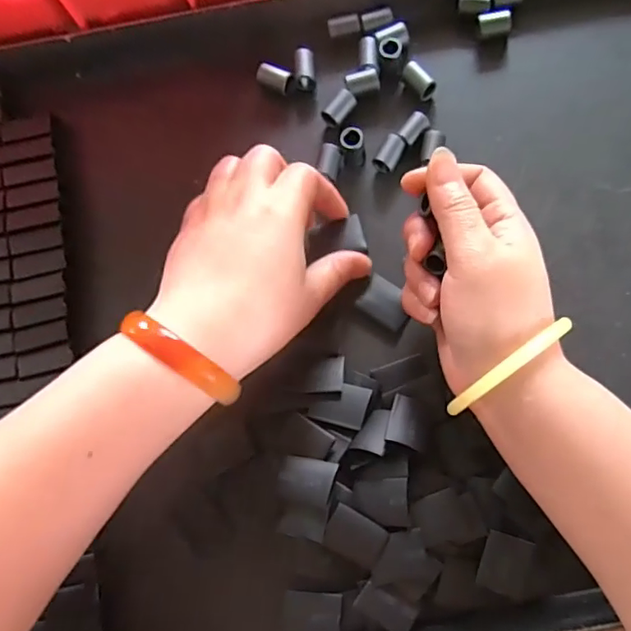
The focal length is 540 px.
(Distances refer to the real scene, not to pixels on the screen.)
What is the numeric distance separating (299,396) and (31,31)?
0.933 feet

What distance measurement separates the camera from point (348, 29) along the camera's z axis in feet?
1.198

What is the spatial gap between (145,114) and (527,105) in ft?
0.809

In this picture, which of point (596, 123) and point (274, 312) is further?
point (596, 123)

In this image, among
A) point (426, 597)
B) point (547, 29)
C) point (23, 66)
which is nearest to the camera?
point (426, 597)

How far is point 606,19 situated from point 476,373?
26.3 centimetres

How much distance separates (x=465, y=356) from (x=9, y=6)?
343 mm

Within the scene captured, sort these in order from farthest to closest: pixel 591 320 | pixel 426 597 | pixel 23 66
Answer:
pixel 23 66
pixel 591 320
pixel 426 597

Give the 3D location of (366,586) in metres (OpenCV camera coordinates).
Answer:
(0.029, 0.147, 0.275)

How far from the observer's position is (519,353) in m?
0.222

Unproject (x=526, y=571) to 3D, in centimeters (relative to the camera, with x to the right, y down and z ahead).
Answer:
(11.6, 14.0, 26.6)

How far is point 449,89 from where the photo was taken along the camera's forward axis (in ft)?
1.172

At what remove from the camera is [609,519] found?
204 mm

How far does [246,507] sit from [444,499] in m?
0.112

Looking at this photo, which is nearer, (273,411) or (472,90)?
(273,411)

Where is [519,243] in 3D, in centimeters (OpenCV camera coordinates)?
(9.6, -3.2, 24.2)

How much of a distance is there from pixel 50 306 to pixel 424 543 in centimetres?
25.6

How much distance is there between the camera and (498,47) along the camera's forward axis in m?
0.354

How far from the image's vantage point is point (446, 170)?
260 millimetres

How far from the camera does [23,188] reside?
1.220ft

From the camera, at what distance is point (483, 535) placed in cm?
27.5

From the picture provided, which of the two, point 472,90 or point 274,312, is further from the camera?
point 472,90

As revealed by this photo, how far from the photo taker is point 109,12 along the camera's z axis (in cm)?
38.5
